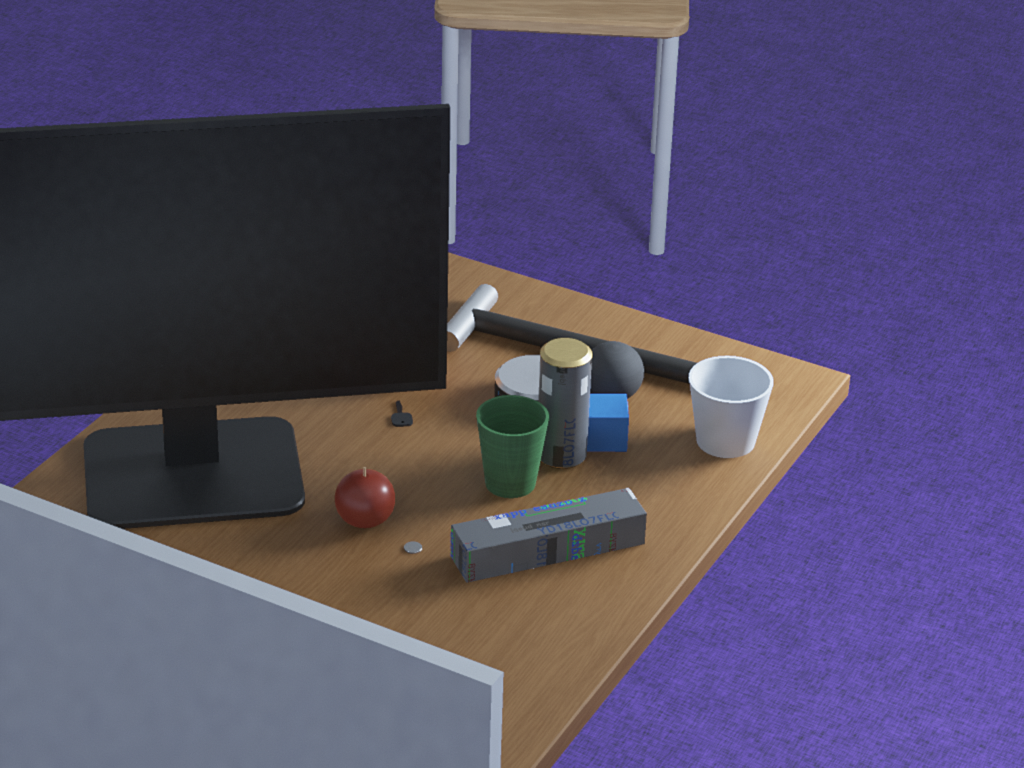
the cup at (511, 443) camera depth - 2.57 meters
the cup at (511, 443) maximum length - 0.11 meters
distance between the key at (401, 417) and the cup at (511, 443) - 0.20 meters
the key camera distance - 2.73 meters
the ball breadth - 0.06 meters
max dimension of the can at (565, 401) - 0.14 meters
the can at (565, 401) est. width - 0.05 meters
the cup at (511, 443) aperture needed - 0.06 meters
